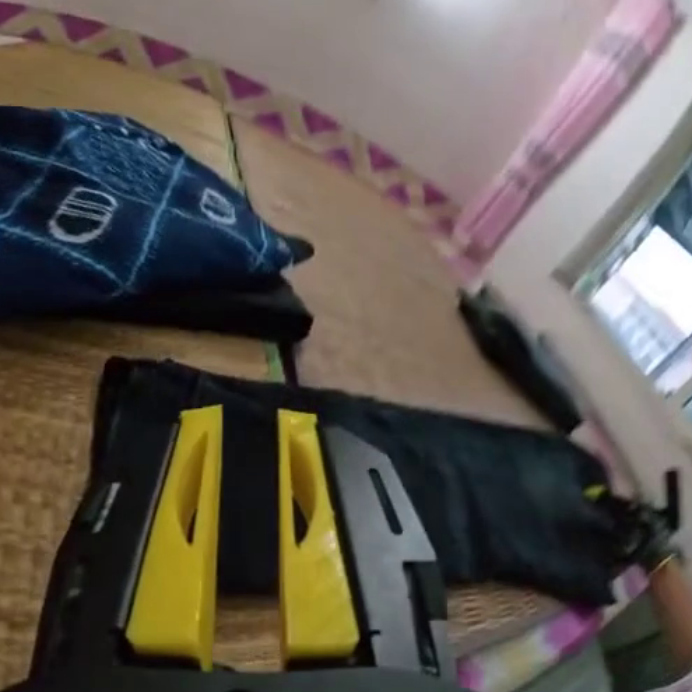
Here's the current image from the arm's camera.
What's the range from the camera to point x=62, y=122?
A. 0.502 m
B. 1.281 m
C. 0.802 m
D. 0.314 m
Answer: D. 0.314 m
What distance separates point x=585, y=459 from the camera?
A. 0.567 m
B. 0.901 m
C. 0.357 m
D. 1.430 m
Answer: B. 0.901 m
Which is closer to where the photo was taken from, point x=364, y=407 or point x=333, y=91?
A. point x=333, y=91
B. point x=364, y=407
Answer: B. point x=364, y=407
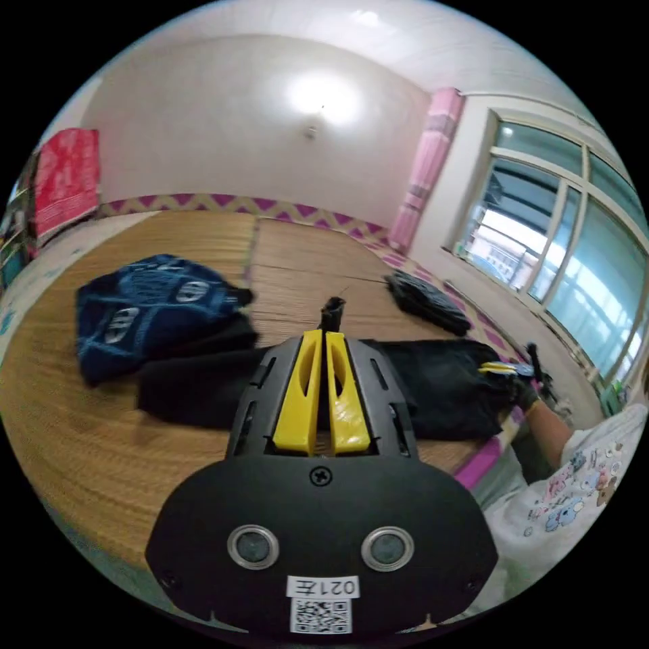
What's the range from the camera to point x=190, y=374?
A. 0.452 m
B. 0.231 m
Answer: B. 0.231 m
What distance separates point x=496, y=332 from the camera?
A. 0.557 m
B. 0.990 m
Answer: B. 0.990 m
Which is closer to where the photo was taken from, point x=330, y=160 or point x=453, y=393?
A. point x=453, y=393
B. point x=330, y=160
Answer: A. point x=453, y=393
